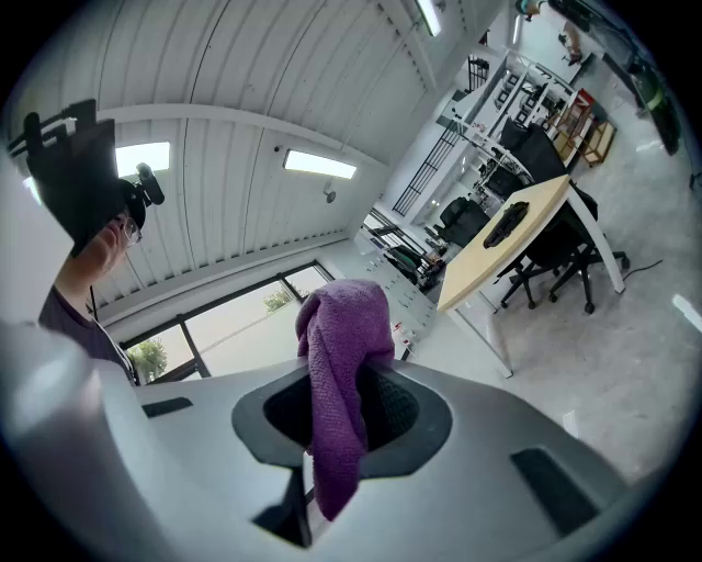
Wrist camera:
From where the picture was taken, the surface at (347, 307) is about 97 millimeters away.
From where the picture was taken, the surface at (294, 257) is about 3056 millimeters away.
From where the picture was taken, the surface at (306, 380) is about 73 millimeters away.
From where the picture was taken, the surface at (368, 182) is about 3340 millimeters away.
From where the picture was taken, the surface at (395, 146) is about 2954 millimeters away.
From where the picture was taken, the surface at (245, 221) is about 1994 millimeters away.
